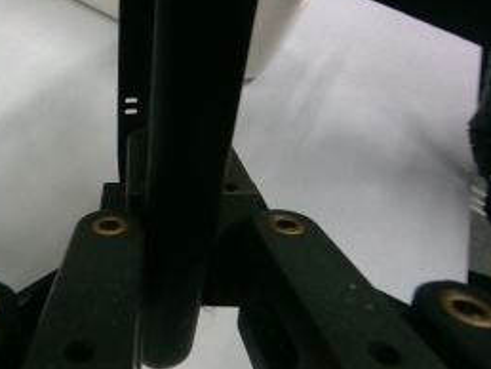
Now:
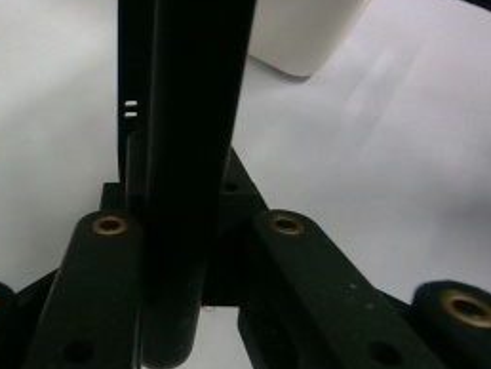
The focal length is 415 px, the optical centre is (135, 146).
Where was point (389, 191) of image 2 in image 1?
[329, 180]
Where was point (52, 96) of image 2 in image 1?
[11, 104]
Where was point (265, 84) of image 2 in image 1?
hidden
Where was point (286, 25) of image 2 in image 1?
hidden
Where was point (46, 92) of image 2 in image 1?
[5, 100]
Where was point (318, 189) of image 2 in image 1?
[268, 182]
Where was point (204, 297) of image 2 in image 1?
on the gripper
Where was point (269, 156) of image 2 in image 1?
hidden
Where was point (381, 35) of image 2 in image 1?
[316, 36]
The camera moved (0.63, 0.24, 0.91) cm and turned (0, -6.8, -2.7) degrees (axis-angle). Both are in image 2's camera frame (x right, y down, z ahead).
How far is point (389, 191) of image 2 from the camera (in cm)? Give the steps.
In image 1: (329, 180)
Lens distortion: small
With the camera's turn undone = (329, 180) rotated by (0, 6.8, 2.7) degrees = (391, 193)
Disparity in x = 391 - 389 = 2 px, too small to triangulate
Depth ≈ 23.4 cm
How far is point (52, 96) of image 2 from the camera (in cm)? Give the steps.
In image 1: (11, 104)
Lens distortion: small
With the camera's turn undone = (11, 104) rotated by (0, 6.8, 2.7) degrees = (65, 101)
Disparity in x = 65 - 52 = 13 px
Pixels from centre = 65 - 135 = -70 px
Depth = (focal length * move right - pixels from centre * move ahead) / disparity = (415 * 0.63 - (-70) * 0.91) / 13 = (261.45 - (-63.7)) / 13 = 325.15 / 13 = 25.0 cm
